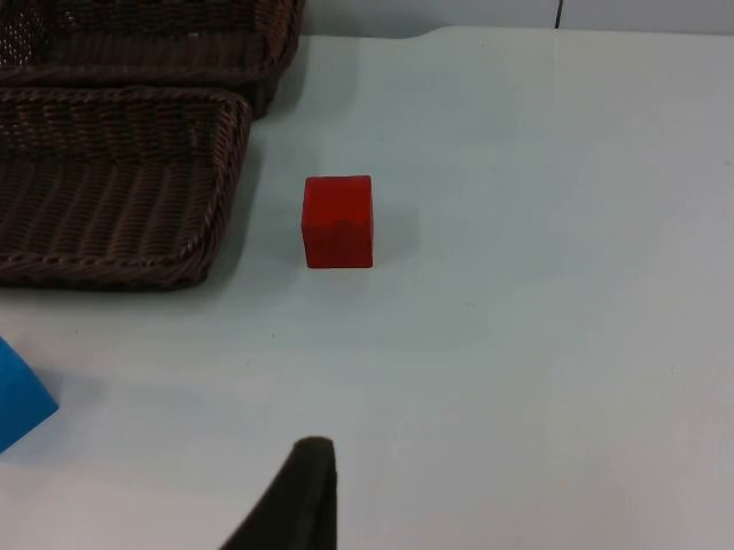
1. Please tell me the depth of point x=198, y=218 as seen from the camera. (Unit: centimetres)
54.0 centimetres
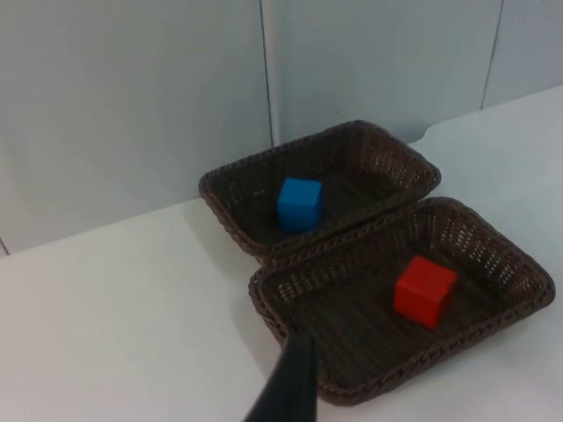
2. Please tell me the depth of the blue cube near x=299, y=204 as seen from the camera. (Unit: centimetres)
68.5 centimetres
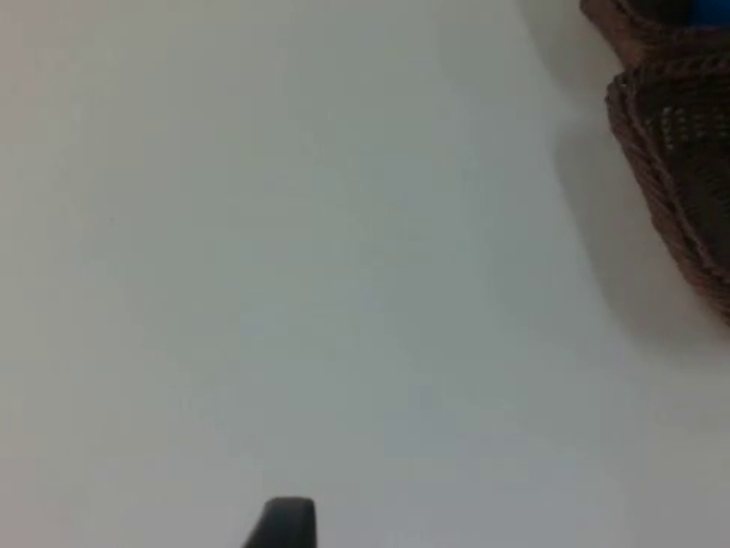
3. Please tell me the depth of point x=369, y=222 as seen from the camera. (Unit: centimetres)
56.5 centimetres
